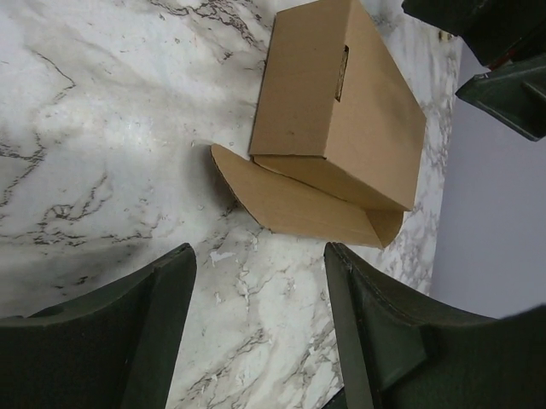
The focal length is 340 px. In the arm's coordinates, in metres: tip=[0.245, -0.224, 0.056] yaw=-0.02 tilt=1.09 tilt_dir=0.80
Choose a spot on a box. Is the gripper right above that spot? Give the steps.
Box: at (336, 145)
Where the gripper would land: (193, 235)
Error right in the picture ≈ 0.051 m
Error up in the picture ≈ 0.046 m
Picture right, in the arm's axes = (cos(yaw), sin(yaw)) = (cos(-0.02), sin(-0.02)) = (1.000, -0.020)
Picture up, in the arm's axes = (-sin(yaw), cos(yaw)) = (0.020, 1.000)
Move = error right * picture right + error up * picture up = 0.051 * (1.000, -0.020) + 0.046 * (0.020, 1.000) = (0.052, 0.045) m
Target = tip + move = (0.245, -0.224) + (0.052, 0.045) = (0.297, -0.179) m
Length of the move = sqrt(0.052^2 + 0.045^2) = 0.069 m
Lined up (within 0.02 m)? 0.069 >= 0.02, so no
